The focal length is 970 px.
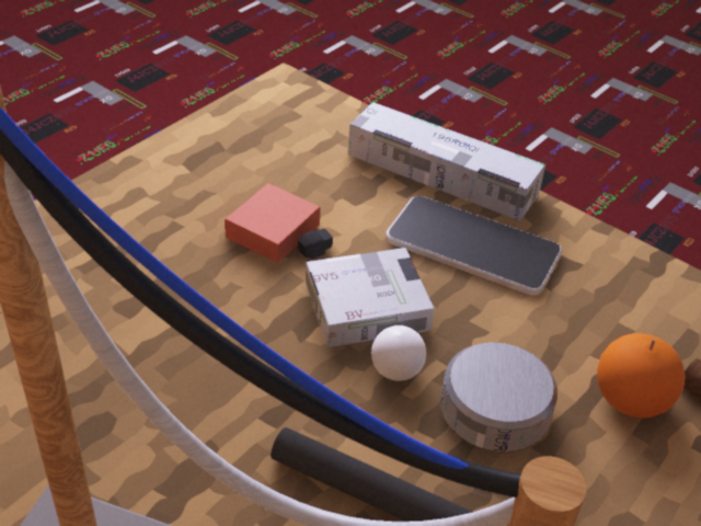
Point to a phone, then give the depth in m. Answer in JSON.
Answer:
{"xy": [475, 244], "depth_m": 0.883}

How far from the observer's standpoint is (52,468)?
553mm

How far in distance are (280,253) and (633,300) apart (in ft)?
1.024

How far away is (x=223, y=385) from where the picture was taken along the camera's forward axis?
2.483 feet

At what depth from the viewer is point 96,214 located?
1.364ft

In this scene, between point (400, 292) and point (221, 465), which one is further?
point (400, 292)

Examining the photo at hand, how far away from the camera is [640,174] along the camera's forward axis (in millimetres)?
2270

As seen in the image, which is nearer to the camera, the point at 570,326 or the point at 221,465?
the point at 221,465

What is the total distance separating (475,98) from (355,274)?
5.712 ft

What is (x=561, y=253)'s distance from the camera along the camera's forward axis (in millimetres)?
885

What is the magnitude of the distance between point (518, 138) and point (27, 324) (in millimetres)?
1989

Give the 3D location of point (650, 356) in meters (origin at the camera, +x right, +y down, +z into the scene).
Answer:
(0.222, 0.069, 0.722)

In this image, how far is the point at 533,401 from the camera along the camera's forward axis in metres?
0.716

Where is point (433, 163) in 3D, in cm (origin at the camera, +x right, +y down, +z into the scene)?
(8.0, -9.5, 93.7)

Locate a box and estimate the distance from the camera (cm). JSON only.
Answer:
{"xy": [272, 223], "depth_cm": 86.9}

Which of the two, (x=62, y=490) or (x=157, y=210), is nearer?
(x=62, y=490)

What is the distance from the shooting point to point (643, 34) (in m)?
2.769

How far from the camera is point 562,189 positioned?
7.264ft

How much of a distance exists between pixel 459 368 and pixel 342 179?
290mm
